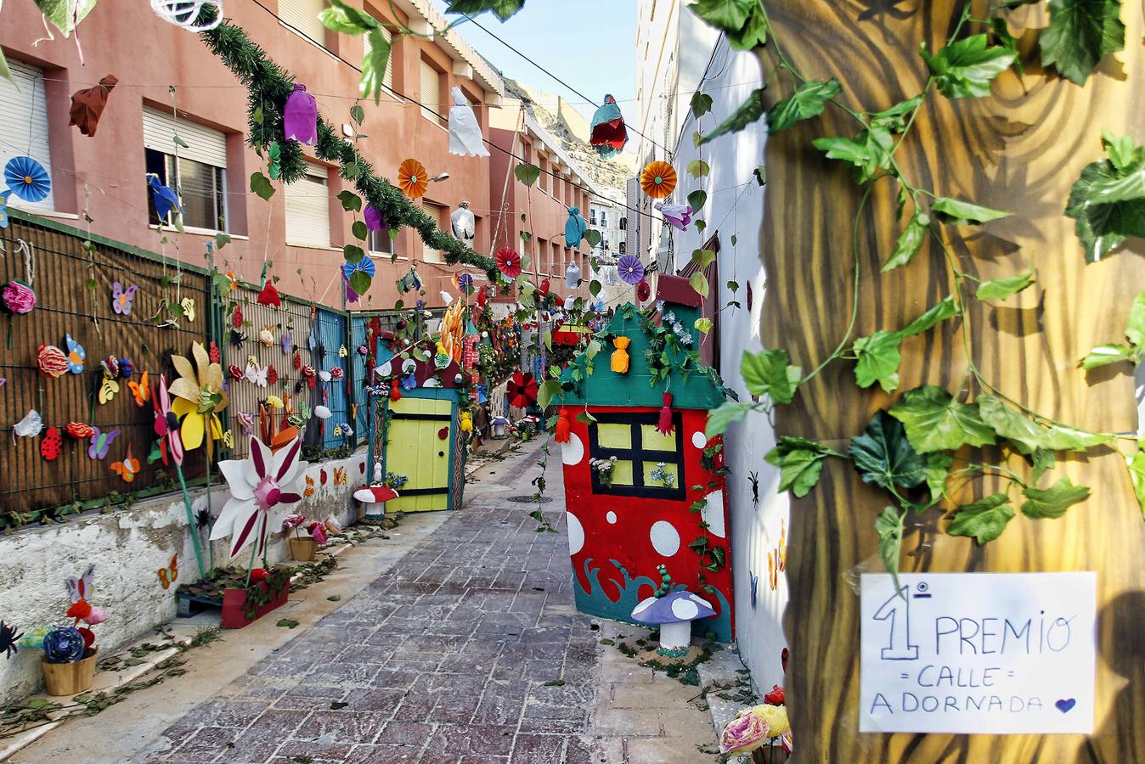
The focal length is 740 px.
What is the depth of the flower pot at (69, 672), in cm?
452.7
